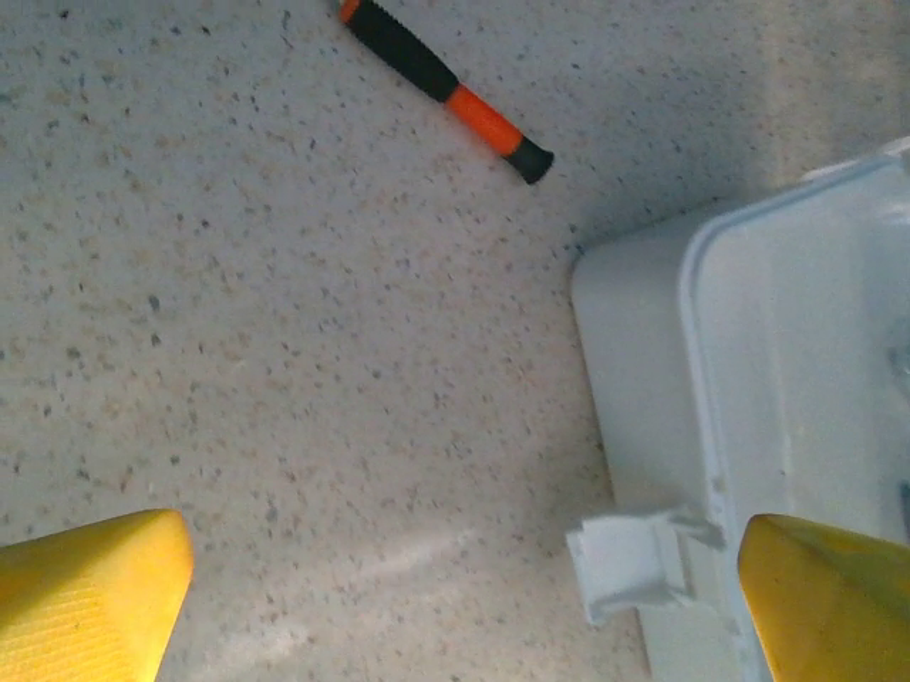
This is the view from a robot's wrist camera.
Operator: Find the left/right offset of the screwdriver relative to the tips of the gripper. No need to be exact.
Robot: Probably 3 cm to the left.
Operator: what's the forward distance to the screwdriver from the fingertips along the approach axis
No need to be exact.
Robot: Looks like 15 cm.
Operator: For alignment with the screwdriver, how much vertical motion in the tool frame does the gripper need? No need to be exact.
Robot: Move 8 cm up.
